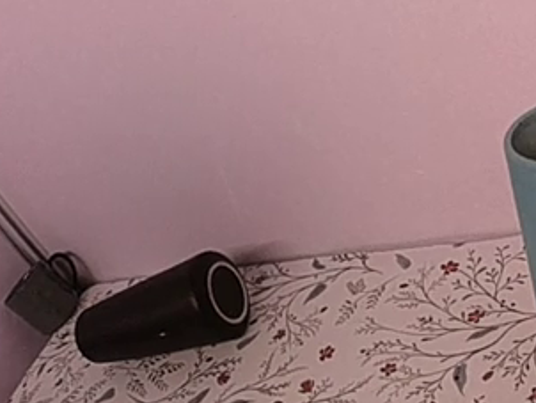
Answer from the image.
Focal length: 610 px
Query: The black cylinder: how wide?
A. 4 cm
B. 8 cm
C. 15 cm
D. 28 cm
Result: B
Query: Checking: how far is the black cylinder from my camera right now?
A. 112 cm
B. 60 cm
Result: B
